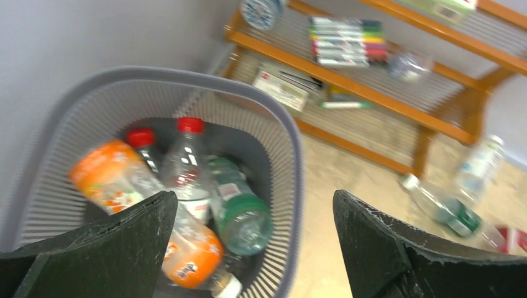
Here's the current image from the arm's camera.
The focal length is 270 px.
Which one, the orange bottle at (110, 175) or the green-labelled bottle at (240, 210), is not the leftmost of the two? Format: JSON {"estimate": "the green-labelled bottle"}
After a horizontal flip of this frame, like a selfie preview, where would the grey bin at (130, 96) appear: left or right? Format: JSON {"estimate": "right"}
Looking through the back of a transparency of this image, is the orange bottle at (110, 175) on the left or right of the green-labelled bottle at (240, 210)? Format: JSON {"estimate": "right"}
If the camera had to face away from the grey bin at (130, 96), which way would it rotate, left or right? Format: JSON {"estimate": "right"}
